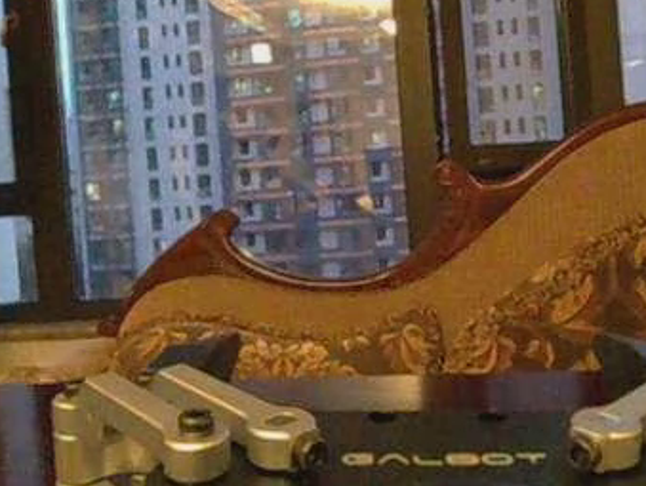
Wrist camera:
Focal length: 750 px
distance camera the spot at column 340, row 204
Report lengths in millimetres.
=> 2524 mm
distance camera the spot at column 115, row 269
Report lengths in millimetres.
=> 2710 mm
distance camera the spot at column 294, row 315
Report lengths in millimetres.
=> 1687 mm
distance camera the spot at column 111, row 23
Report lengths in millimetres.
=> 2607 mm
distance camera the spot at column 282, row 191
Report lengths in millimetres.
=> 2558 mm
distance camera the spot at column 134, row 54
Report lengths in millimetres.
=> 2604 mm
